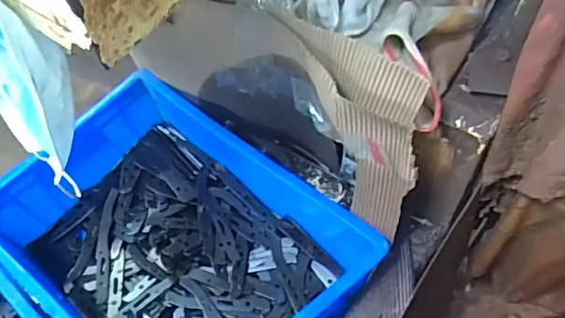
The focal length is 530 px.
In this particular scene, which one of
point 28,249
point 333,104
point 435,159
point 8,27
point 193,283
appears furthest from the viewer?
point 28,249

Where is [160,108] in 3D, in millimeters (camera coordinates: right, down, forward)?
(-176, -71, 755)

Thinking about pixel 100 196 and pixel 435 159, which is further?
pixel 100 196

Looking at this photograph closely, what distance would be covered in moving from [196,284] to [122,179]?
0.658 ft

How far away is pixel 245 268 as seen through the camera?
2.098 feet

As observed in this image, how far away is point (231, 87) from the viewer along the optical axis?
628 mm

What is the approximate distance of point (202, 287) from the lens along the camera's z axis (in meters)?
0.631

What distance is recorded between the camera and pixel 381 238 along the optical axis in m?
0.560

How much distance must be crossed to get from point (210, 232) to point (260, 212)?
0.070 metres

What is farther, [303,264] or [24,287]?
[303,264]

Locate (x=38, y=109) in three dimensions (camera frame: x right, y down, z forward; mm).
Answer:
(-188, -38, 401)

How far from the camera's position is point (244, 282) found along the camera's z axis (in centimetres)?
62.8

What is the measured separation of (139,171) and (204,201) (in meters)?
0.119

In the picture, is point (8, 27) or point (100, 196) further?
point (100, 196)

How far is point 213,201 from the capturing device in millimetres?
691

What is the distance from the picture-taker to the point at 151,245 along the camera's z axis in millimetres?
663

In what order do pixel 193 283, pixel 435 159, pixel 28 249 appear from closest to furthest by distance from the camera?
pixel 435 159 < pixel 193 283 < pixel 28 249

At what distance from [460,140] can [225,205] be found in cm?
31.4

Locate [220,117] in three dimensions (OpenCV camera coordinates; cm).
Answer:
(-8.6, -5.6, 72.4)

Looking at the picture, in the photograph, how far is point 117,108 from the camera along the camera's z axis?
0.708m

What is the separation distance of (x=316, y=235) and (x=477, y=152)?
0.229 m

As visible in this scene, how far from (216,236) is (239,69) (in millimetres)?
210

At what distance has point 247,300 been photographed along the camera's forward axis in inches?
24.51
